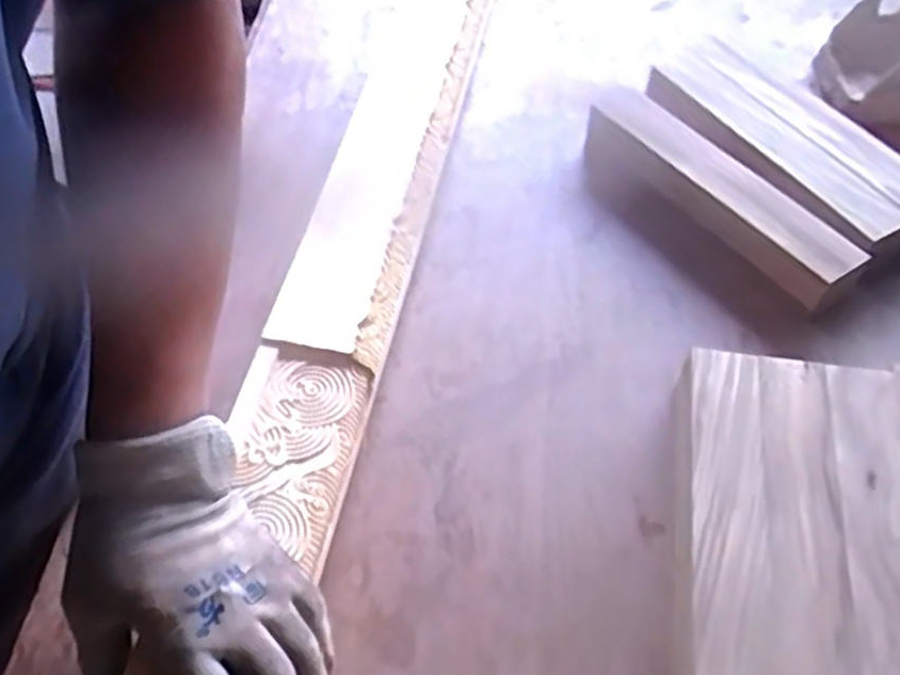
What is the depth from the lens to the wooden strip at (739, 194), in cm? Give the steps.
Edge pixels: (590, 112), (845, 292)
Actual span across the view ~ 25.1 cm
Apparent span = sqrt((845 - 590)**2 + (292 - 112)**2) = 312 px
Focal length ~ 800 px
Distance = focal length * actual span / apparent span = 800 * 25.1 / 312 = 64.4 cm
